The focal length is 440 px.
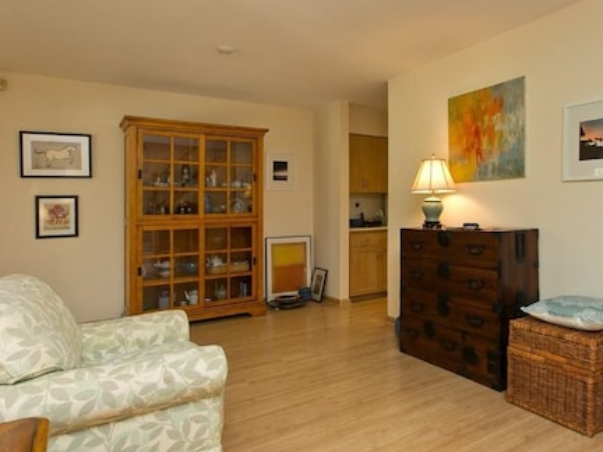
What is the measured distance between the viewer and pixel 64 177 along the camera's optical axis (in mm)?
4432

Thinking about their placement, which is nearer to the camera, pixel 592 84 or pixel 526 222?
pixel 592 84

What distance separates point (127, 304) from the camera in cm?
441

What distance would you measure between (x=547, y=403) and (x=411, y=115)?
2.54 meters

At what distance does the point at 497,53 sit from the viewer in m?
2.97

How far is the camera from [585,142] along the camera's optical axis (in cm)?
242

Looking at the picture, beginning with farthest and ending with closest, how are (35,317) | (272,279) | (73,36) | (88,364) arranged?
(272,279), (73,36), (88,364), (35,317)

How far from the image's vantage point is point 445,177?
3279mm

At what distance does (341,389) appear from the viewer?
2.77 m

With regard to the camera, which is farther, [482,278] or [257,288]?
[257,288]

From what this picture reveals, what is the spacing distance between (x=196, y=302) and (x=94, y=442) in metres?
2.93

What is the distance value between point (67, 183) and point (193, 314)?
5.57 feet

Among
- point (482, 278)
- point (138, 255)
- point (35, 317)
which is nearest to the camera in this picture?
point (35, 317)

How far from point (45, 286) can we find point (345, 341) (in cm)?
227

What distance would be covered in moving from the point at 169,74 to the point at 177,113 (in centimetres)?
71

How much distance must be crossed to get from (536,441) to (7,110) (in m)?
4.75

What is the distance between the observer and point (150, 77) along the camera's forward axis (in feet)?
14.0

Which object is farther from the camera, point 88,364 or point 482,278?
point 482,278

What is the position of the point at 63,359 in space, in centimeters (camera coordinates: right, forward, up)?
(-85, 175, -48)

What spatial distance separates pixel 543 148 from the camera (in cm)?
268

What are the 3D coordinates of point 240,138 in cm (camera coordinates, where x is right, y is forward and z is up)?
(-61, 466, 91)

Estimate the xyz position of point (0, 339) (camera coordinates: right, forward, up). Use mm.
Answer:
(-976, 1614, -371)

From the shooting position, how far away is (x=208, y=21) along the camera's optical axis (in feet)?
9.68
